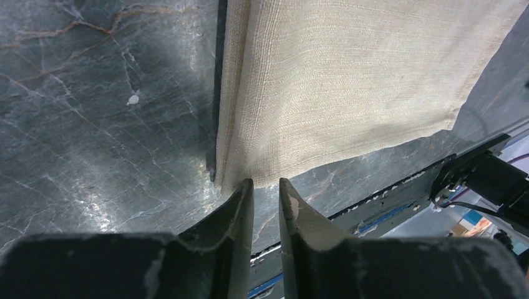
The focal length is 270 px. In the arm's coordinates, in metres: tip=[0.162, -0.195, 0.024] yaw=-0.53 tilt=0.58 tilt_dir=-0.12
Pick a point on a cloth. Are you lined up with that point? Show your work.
Cloth: at (351, 73)
Where the gripper would land: (254, 171)
Error right in the image ~ 0.066 m
Error up in the image ~ 0.045 m
Image right, in the arm's axes = (cos(yaw), sin(yaw)) = (cos(-0.53), sin(-0.53)) = (0.863, -0.506)
Image up, in the arm's axes = (-sin(yaw), cos(yaw)) = (0.506, 0.863)
Move = error right * image right + error up * image up = 0.066 * (0.863, -0.506) + 0.045 * (0.506, 0.863) = (0.080, 0.005) m
Target = tip + move = (0.162, -0.195) + (0.080, 0.005) = (0.242, -0.190) m
Length of the move = sqrt(0.080**2 + 0.005**2) = 0.080 m
Lined up (within 0.02 m)? 0.080 >= 0.02, so no
